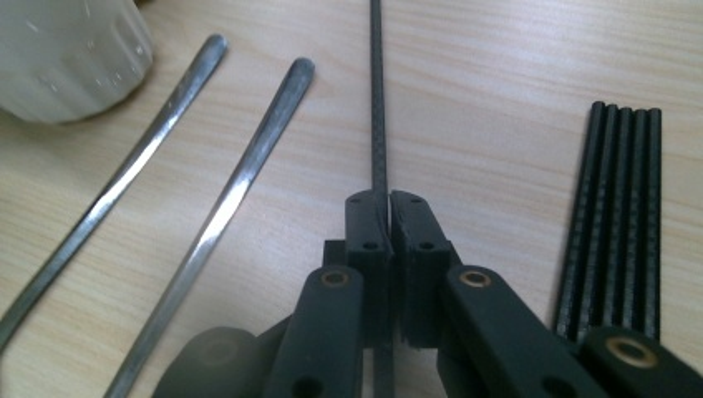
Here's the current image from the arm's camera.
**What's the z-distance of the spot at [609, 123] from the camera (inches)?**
5 in

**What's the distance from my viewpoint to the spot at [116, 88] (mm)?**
136 mm

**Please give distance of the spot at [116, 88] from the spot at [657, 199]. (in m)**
0.19 m

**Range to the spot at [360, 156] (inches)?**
5 in

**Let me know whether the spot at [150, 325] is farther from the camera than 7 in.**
no

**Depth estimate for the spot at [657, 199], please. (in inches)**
5 in

